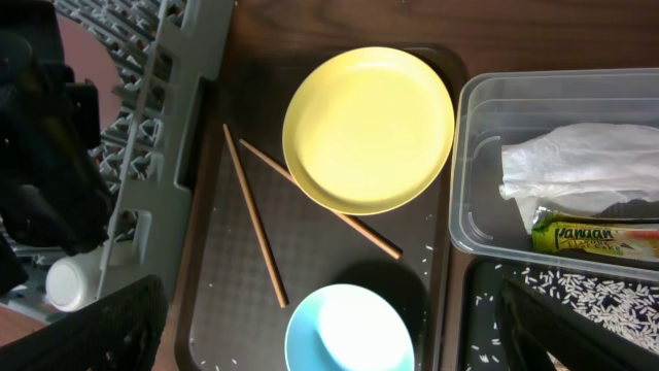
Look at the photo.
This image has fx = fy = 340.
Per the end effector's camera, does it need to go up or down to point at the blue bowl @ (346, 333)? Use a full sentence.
The gripper, to aim squarely at the blue bowl, must move in the image down.
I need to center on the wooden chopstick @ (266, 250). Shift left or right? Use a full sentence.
Horizontally, the wooden chopstick @ (266, 250) is offset from the gripper to the left.
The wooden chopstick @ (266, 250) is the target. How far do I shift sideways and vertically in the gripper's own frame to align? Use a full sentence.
The in-plane displacement from the gripper axis to the wooden chopstick @ (266, 250) amounts to 0.071m to the left and 0.159m down.
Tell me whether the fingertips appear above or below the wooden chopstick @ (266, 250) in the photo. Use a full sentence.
The fingertips appear below the wooden chopstick @ (266, 250) in the photo.
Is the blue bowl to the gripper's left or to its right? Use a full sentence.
Relative to my fingers, the blue bowl is on my right.
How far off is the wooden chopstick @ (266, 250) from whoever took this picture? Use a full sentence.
The depth of the wooden chopstick @ (266, 250) is 0.385m.
